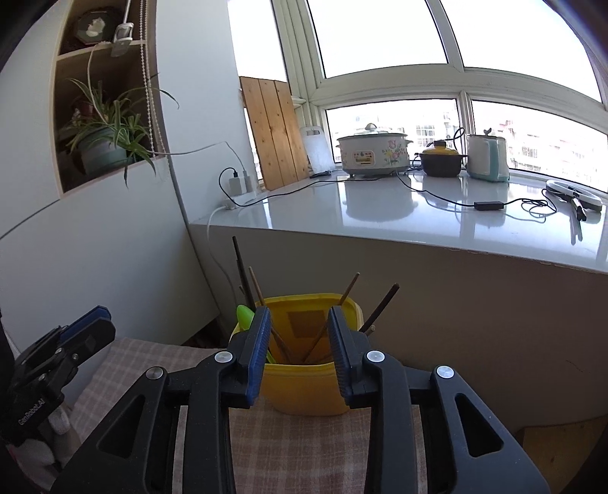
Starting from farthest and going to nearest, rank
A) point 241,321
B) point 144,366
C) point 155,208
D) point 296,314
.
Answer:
point 155,208 → point 144,366 → point 296,314 → point 241,321

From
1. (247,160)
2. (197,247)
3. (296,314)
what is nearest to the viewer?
(296,314)

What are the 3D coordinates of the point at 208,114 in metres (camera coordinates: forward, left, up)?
(0.568, 0.270, 0.411)

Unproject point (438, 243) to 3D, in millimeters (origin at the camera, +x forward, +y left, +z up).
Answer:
(262, -178, 13)

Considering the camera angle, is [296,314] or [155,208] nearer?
[296,314]

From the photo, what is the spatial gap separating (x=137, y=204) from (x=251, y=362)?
57.0 centimetres

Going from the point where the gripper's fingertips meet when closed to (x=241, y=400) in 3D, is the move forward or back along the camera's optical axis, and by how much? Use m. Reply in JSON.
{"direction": "back", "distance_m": 0.066}

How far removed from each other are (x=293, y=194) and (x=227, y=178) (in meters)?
0.209

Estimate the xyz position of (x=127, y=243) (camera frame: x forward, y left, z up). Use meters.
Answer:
(0.462, 0.420, 0.023)

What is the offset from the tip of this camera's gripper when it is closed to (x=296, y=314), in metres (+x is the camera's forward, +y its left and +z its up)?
(0.174, 0.005, -0.045)

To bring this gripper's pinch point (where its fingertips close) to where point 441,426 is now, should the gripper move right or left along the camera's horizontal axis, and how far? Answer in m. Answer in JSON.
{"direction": "right", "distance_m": 0.042}

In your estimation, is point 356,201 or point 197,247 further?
point 197,247

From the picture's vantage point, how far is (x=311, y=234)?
365 millimetres

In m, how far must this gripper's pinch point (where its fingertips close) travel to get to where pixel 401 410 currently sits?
0.084

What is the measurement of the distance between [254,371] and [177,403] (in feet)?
0.106

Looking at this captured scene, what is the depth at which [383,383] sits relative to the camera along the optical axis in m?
0.063

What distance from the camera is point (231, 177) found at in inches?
26.50

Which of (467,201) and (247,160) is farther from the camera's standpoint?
(247,160)

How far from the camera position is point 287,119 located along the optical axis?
0.826 meters

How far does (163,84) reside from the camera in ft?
1.396

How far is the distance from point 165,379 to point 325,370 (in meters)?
0.155

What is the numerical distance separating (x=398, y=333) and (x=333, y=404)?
0.166m

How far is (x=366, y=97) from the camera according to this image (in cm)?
81.6

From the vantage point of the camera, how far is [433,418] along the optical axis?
53 mm

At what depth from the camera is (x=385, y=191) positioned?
1.791 feet

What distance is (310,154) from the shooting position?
967 mm
